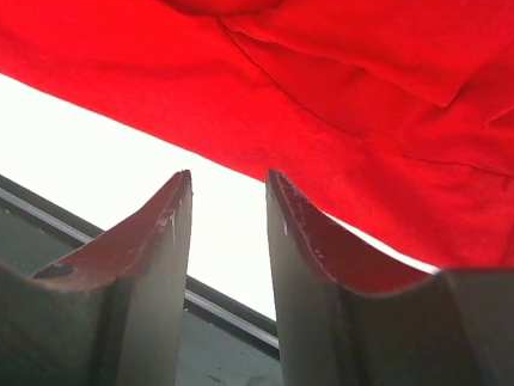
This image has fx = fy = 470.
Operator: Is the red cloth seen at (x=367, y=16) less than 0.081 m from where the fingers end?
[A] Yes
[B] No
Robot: B
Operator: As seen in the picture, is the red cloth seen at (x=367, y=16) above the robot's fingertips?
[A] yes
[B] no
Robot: A
